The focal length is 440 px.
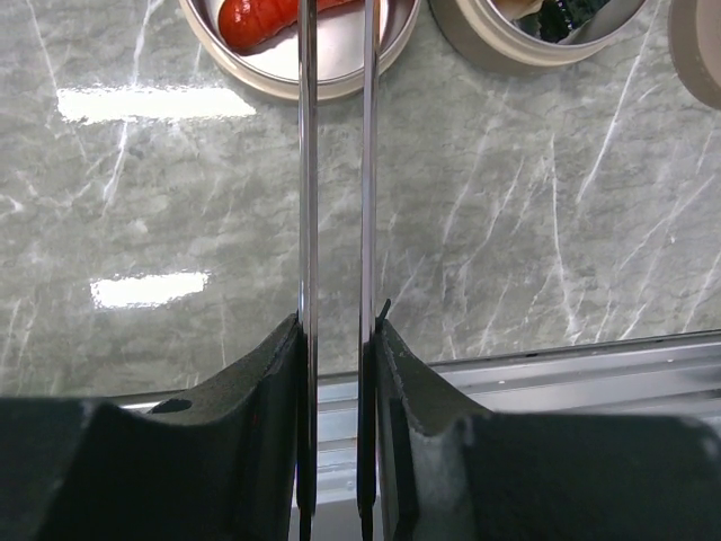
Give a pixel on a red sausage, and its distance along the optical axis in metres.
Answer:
[254,17], 0.214 metres

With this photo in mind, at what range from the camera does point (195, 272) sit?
264 millimetres

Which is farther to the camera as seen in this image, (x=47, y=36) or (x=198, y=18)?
(x=47, y=36)

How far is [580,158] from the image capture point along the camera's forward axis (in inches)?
11.45

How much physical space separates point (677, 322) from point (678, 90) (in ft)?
0.547

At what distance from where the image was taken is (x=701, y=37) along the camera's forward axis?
27.2 centimetres

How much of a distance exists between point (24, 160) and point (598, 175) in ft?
1.144

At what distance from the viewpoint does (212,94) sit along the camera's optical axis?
0.246 meters

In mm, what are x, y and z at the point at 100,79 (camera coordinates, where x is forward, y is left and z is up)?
(235, 139, 105)

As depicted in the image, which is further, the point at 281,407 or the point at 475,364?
the point at 475,364

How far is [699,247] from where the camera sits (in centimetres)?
32.0

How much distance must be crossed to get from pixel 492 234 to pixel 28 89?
0.916 feet

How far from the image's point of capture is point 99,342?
10.34 inches

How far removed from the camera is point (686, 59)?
281mm

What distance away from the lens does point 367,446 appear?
13.2cm

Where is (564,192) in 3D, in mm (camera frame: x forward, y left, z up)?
(294, -138, 54)

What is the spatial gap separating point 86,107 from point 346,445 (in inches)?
10.15

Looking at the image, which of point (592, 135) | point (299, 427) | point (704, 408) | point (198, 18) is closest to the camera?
point (299, 427)
